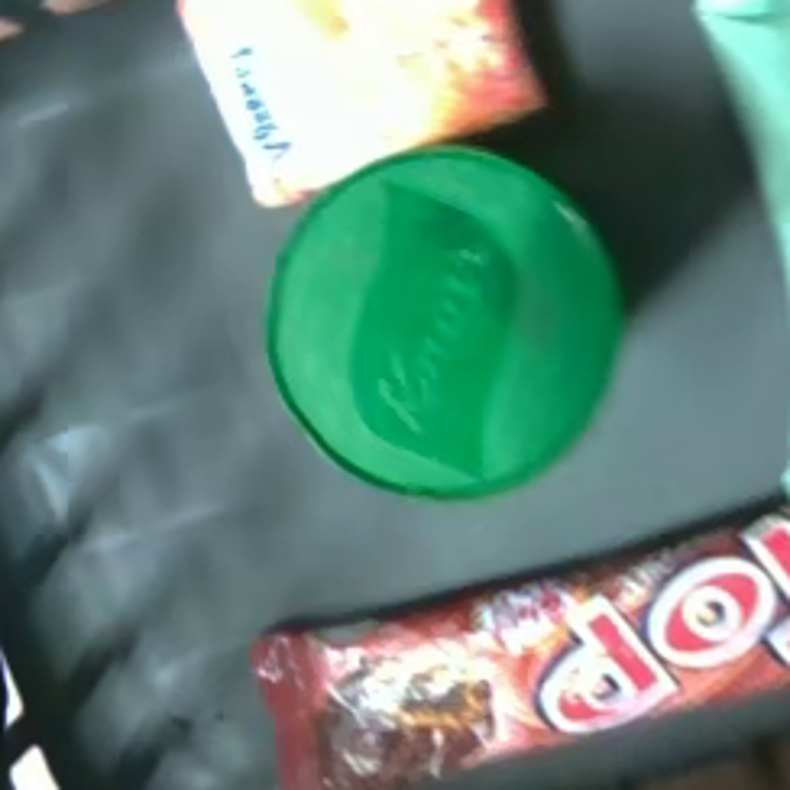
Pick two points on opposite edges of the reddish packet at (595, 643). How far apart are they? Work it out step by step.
Actual size ≈ 4.1 cm
Edge pixels: (578, 570), (614, 724)
Apparent size = sqrt((614 - 578)^2 + (724 - 570)^2) = 158 px
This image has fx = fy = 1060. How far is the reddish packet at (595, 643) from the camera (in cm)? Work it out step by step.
Distance from the camera = focal length * actual size / apparent size = 1060 * 4.1 / 158 = 27.5 cm
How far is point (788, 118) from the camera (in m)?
0.242
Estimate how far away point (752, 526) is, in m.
0.266
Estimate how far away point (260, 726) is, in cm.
29.3
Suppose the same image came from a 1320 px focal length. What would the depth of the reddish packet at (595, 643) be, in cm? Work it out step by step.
Distance from the camera = focal length * actual size / apparent size = 1320 * 4.1 / 158 = 34.3 cm
